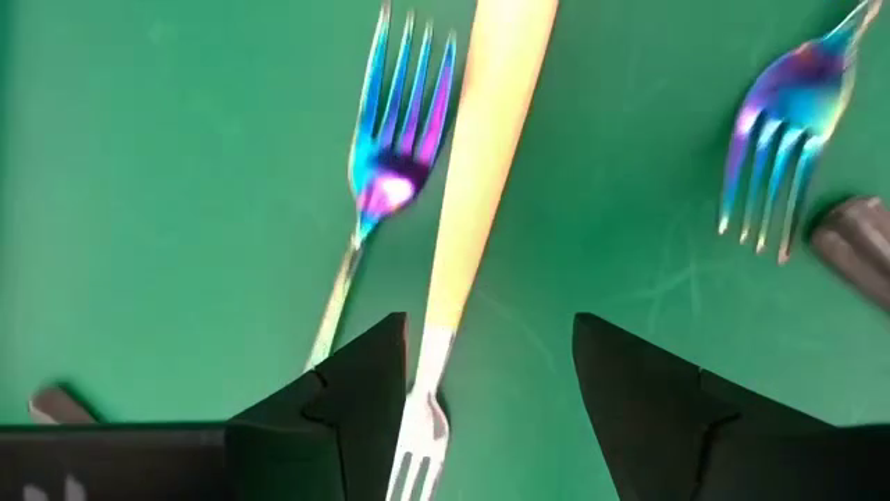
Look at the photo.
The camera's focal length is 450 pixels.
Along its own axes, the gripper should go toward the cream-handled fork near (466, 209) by 0.5 centimetres left and 2.3 centimetres up.
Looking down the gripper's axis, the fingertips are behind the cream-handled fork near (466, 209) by 2.9 centimetres.
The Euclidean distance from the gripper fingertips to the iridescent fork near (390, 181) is 5.4 centimetres.
